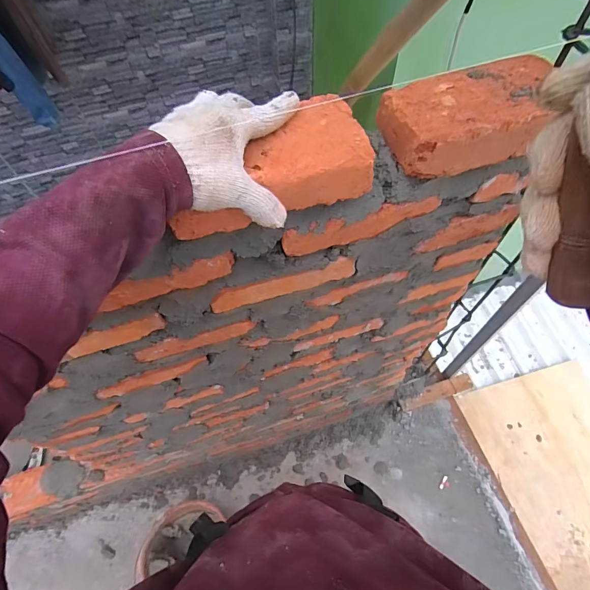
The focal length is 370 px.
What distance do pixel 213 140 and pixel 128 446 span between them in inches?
29.93

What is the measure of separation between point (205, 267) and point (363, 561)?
11.83 inches

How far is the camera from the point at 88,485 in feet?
3.32

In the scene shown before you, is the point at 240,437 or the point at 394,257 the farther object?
the point at 240,437

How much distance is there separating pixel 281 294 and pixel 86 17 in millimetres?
1483

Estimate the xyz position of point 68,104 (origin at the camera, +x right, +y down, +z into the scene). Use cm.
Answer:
(-92.7, -77.7, 153.1)

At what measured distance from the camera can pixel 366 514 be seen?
0.31 m

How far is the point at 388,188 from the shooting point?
409 mm

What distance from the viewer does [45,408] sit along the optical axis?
528mm

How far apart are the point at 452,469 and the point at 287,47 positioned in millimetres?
1724

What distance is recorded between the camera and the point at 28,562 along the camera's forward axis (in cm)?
113.5

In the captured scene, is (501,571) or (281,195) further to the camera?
(501,571)

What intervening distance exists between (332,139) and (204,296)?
0.23m

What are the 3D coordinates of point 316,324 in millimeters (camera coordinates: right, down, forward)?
(36, 49, 605)

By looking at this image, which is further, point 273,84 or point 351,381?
point 273,84

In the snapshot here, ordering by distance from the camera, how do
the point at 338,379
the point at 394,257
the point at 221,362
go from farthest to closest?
the point at 338,379 → the point at 221,362 → the point at 394,257

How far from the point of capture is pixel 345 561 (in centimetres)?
24.8

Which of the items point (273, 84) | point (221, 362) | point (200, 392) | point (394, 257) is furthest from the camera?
point (273, 84)

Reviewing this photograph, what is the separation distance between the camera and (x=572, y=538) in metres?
1.91

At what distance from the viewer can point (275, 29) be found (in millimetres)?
1489

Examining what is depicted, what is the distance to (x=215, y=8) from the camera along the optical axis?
57.36 inches

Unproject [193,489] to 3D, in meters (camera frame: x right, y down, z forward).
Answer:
(-0.352, 0.671, 1.239)

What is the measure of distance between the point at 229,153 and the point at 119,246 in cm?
11.4
